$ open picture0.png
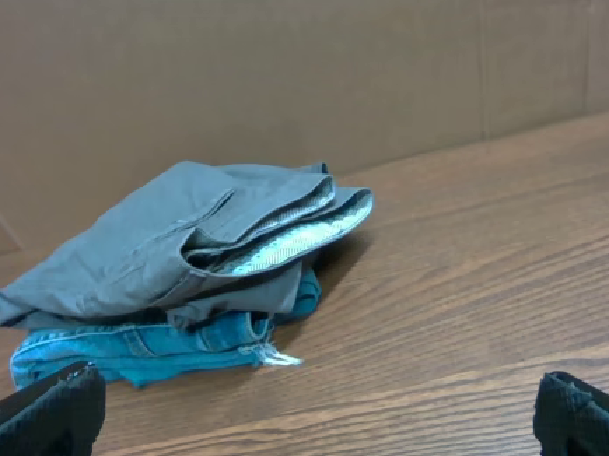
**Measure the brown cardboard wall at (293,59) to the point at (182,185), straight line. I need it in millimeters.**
204 millimeters

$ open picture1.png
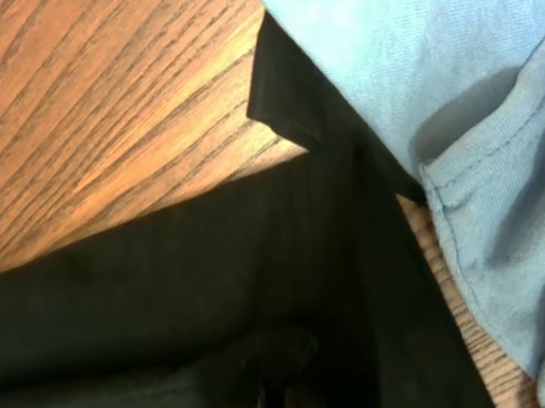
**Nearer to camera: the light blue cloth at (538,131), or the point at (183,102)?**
the light blue cloth at (538,131)

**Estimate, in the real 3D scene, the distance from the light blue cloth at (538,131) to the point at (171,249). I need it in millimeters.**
118 millimeters

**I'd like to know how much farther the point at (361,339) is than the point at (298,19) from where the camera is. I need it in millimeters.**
24 millimeters

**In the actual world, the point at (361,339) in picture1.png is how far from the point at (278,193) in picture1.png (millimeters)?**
56 millimeters

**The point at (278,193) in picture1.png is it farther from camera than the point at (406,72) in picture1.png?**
yes

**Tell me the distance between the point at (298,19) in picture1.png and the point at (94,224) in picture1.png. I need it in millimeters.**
100 millimeters

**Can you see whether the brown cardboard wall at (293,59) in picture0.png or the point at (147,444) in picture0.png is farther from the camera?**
the brown cardboard wall at (293,59) in picture0.png

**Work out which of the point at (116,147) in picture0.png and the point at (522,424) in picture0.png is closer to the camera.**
the point at (522,424) in picture0.png

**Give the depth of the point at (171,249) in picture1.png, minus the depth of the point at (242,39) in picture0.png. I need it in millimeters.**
-367 millimeters

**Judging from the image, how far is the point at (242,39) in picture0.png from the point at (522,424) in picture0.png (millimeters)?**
475 millimeters

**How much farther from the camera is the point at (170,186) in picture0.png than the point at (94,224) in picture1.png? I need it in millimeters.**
318 millimeters

